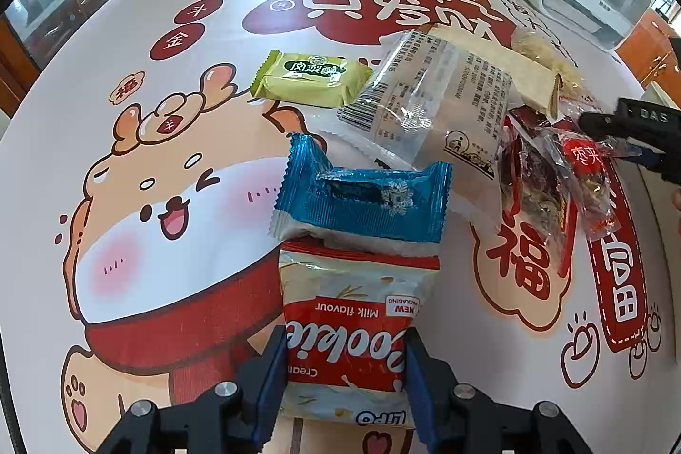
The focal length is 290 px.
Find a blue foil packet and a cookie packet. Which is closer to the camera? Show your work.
Blue foil packet: at (373, 210), depth ~ 11.1 cm
Cookie packet: at (291, 77), depth ~ 14.2 cm
Comparison: 11.1 < 14.2
Answer: blue foil packet
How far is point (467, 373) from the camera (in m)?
0.12
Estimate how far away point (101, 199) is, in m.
0.13
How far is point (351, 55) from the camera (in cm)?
17.1
